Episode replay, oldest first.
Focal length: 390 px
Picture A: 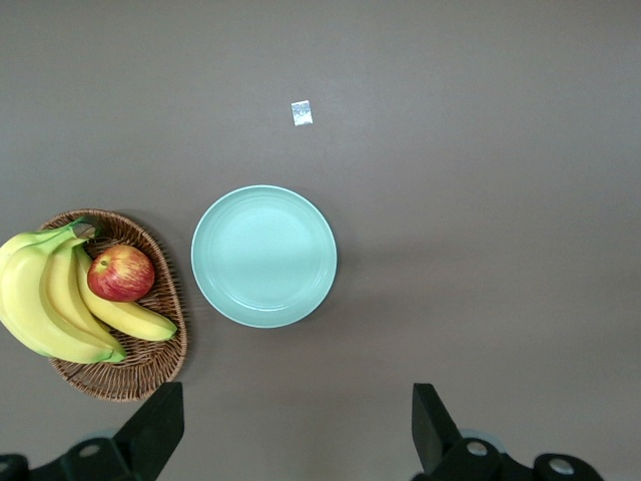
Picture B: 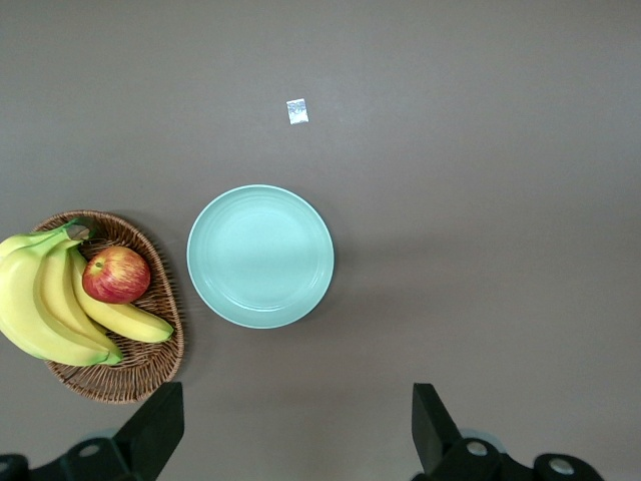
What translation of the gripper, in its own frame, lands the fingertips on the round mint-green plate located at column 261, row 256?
7.6 centimetres left / 1.4 centimetres up / 37.9 centimetres forward
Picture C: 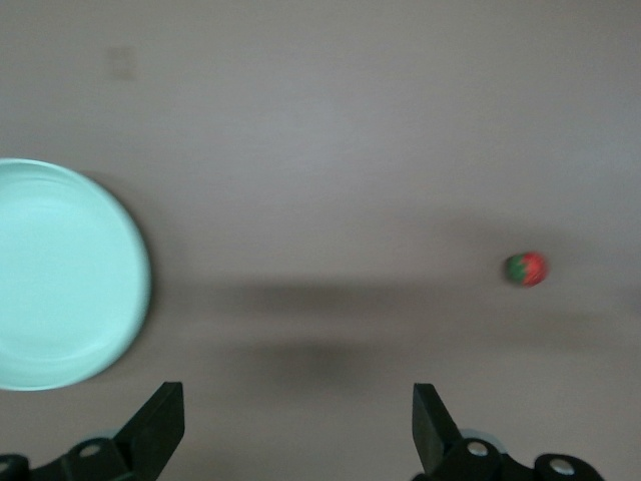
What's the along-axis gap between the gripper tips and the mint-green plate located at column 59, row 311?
18.5 centimetres
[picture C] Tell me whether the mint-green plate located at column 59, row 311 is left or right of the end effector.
left
